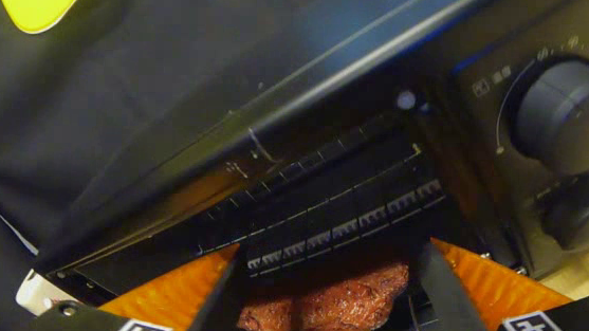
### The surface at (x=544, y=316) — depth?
It's 6.9 centimeters away.

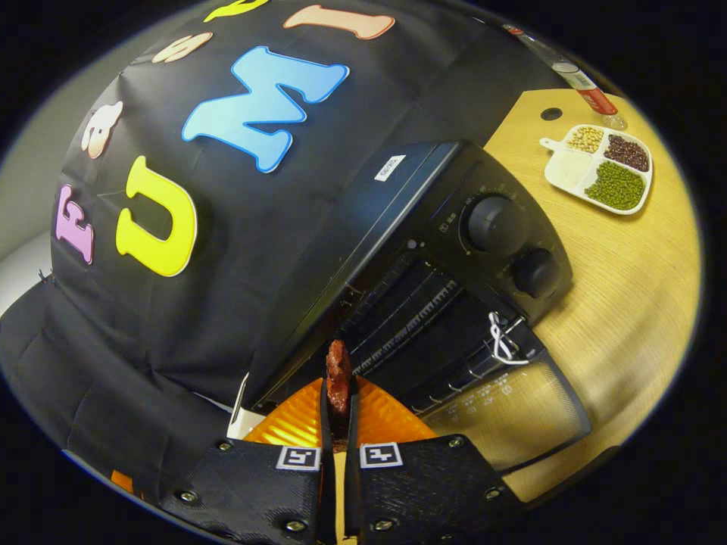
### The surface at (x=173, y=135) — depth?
It's 35.0 centimeters away.

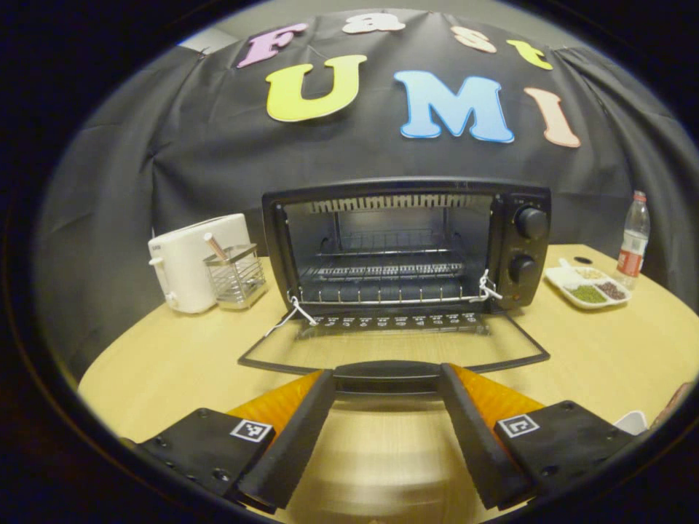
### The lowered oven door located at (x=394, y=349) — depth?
It's 24.8 centimeters away.

